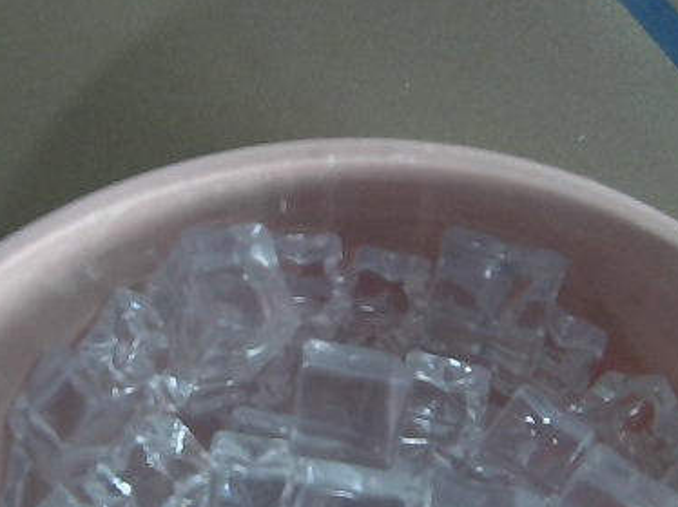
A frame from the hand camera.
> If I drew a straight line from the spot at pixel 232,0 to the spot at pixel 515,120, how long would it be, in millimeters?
~82 mm.
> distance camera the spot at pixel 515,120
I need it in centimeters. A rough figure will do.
~23 cm.
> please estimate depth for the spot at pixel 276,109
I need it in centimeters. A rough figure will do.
~22 cm.
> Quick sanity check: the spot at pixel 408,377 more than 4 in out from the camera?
Yes.
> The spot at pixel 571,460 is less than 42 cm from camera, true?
Yes.
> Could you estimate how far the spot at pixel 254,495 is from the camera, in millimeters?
~164 mm.
